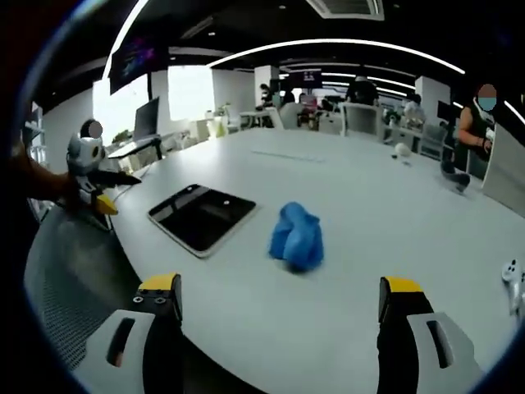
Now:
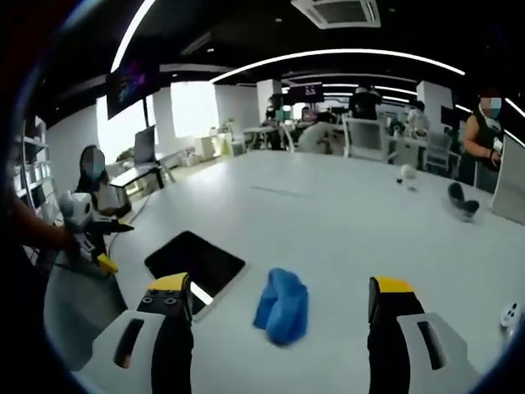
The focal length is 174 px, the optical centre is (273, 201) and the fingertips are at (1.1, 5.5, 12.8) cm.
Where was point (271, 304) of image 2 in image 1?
[286, 234]
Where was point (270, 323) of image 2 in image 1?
[288, 249]
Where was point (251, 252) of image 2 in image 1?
[260, 197]
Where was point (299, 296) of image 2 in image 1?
[314, 225]
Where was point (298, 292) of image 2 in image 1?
[313, 222]
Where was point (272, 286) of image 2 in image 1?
[286, 219]
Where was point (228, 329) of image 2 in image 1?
[241, 262]
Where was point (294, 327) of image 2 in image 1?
[311, 254]
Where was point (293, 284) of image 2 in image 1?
[307, 215]
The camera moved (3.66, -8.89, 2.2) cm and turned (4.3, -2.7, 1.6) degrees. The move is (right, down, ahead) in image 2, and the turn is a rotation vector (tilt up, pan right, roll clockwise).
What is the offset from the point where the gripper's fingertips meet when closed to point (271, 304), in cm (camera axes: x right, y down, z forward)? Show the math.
Same point in image 1: (286, 234)
Lens distortion: too large to triangulate
Depth ≈ 23.7 cm
Right of the camera ≈ -0.2 cm
Down from the camera ≈ 16.0 cm
Offset = (right, down, depth) − fingertips = (-0.2, 16.0, 23.7) − (1.1, 5.5, 12.8) = (-1.3, 10.5, 10.9) cm
Would closing now pinch that exact spot? no
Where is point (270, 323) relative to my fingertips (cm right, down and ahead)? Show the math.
Same point in image 1: (288, 249)
Lens distortion: too large to triangulate
Depth ≈ 19.2 cm
Right of the camera ≈ -0.4 cm
Down from the camera ≈ 16.5 cm
Offset = (right, down, depth) − fingertips = (-0.4, 16.5, 19.2) − (1.1, 5.5, 12.8) = (-1.5, 11.0, 6.4) cm
Would closing now pinch that exact spot? no
